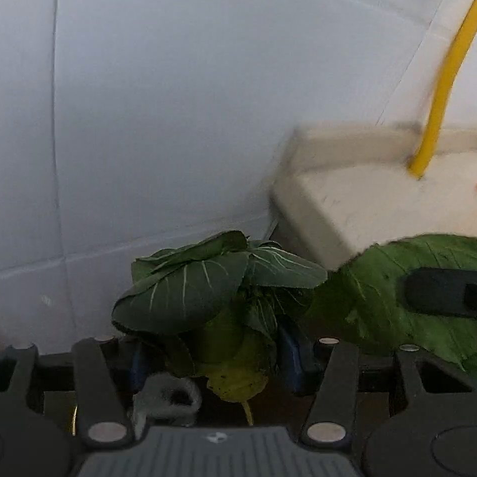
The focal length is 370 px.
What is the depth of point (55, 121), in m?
0.19
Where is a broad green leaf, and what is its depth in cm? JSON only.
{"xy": [186, 297], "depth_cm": 10.8}
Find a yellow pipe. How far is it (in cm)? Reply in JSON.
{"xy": [475, 13], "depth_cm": 26.4}
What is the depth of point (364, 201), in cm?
32.5
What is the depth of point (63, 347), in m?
0.40
